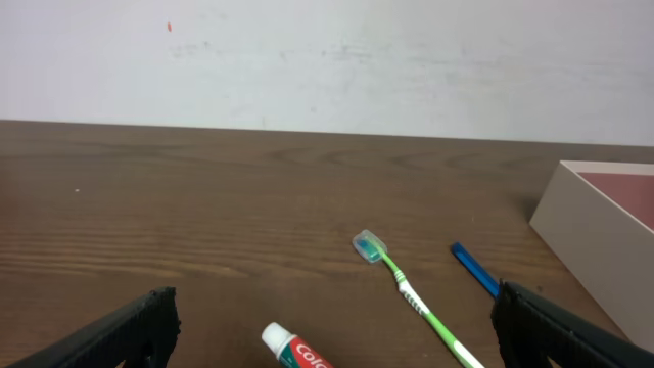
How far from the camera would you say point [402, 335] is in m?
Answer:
I'd estimate 0.272 m.
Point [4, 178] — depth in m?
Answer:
Looks like 0.420 m.
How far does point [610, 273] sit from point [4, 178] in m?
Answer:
Roughly 0.689 m in a straight line.
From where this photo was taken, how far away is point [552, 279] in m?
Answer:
Roughly 0.341 m from the viewpoint.
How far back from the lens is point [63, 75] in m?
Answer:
Roughly 0.533 m.
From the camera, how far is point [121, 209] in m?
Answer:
Around 0.386 m.
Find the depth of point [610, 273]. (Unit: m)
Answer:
Roughly 0.300 m from the viewpoint.
